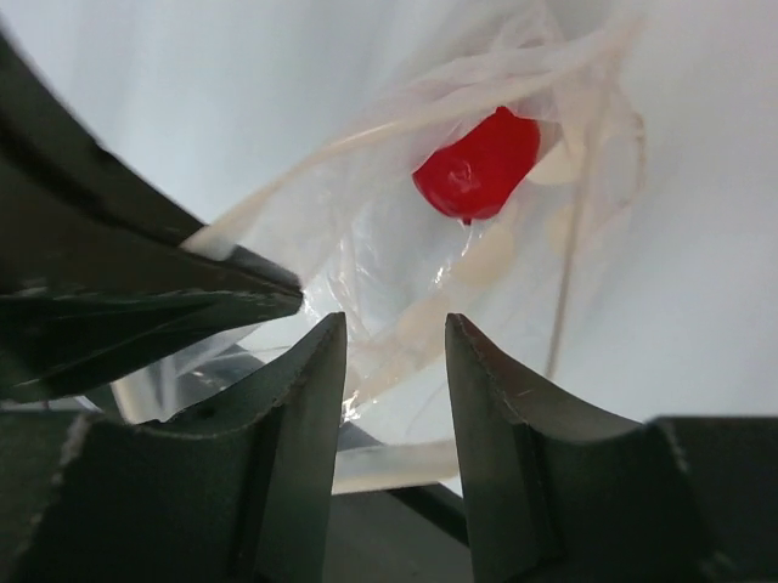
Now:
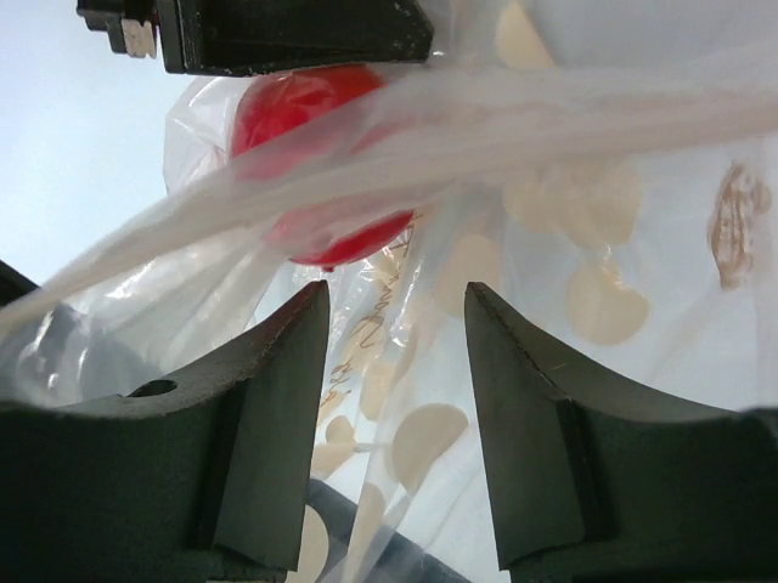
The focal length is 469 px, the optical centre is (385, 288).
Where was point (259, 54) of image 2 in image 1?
moved
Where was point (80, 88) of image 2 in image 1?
[217, 145]
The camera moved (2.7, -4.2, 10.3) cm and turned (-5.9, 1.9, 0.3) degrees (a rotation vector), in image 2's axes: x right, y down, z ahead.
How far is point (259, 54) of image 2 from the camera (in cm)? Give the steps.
Match in image 1: it moved, so can't triangulate
Estimated depth ≈ 14.8 cm
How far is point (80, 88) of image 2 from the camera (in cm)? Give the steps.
Match in image 1: (217, 145)
Lens distortion: small
With the camera's turn undone = (217, 145) rotated by (5.9, -1.9, -0.3) degrees = (191, 89)
Parallax in x = 191 - 80 = 111 px
Pixels from centre = 191 - 385 = -194 px
Depth = (focal length * move right - pixels from centre * move ahead) / parallax = (469 * 2.7 - (-194) * 10.3) / 111 = (1266.3 - (-1998.2)) / 111 = 3264.5 / 111 = 29.4 cm
